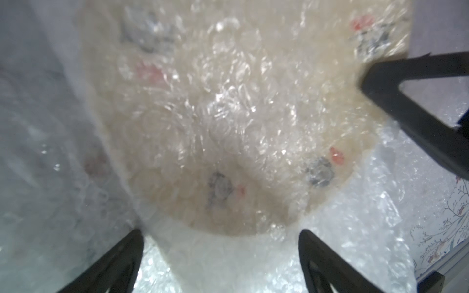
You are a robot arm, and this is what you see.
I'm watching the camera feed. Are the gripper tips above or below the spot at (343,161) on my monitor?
below
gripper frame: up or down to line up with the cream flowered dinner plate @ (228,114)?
up
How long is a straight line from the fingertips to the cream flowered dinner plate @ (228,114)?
2.6in
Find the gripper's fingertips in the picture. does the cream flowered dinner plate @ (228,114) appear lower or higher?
higher
